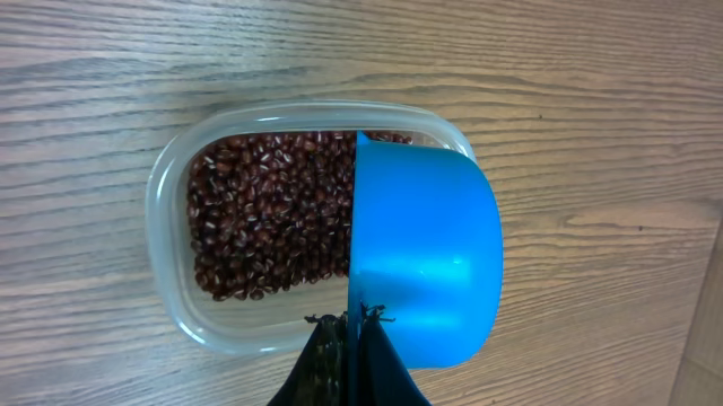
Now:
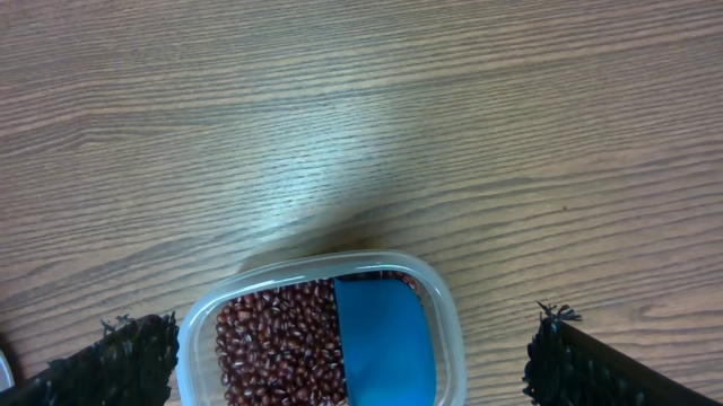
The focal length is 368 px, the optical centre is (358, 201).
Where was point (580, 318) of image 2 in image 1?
[526, 220]
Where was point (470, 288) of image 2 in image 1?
hidden
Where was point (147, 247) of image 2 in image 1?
[60, 59]
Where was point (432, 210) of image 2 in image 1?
[432, 91]
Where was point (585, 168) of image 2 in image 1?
[565, 82]
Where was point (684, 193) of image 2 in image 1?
[620, 123]
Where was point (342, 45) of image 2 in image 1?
out of view
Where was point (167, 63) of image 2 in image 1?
out of view
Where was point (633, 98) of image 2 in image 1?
[615, 25]
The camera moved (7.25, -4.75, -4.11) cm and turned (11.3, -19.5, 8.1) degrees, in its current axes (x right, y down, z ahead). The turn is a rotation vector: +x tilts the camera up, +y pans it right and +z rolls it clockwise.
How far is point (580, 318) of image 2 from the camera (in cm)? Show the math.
Match in image 1: (526, 220)
Lens distortion: small
With the camera's turn undone = (526, 220) rotated by (-11.3, 19.5, -8.1) degrees = (730, 268)
Parallax in x = 730 − 580 = 150 px
Pixels from centre = 730 − 358 = 372 px
Depth = (focal length × move right − pixels from centre × move ahead) / parallax = (368 × 7.25 − 372 × (-4.11)) / 150 = (2668 − (-1528.92)) / 150 = 4196.92 / 150 = 28.0 cm
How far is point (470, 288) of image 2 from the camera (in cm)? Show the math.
Match in image 1: hidden, so can't triangulate
Depth ≈ 27.9 cm
